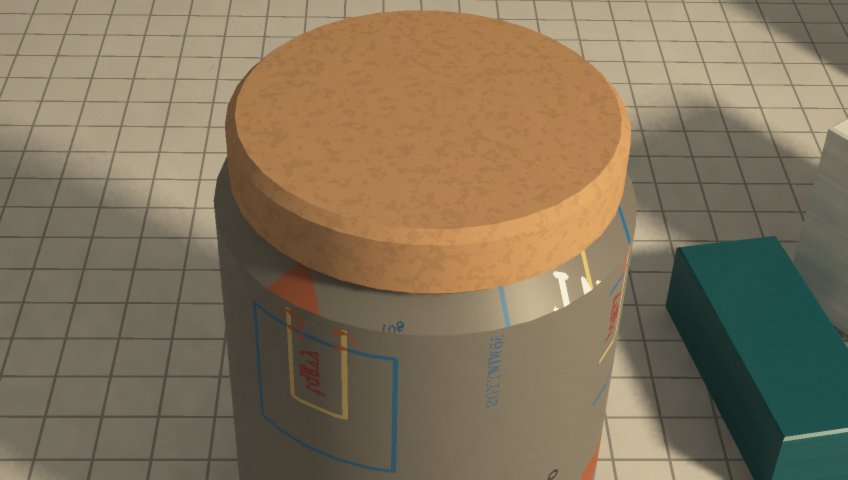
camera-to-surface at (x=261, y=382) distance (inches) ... 11
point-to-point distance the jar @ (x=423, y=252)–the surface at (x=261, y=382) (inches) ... 2
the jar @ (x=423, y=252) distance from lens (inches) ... 9
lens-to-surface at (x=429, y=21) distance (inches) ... 11
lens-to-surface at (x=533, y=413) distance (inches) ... 10
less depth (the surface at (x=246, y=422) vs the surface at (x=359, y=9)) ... surface at (x=246, y=422)
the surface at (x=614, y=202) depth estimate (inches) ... 10
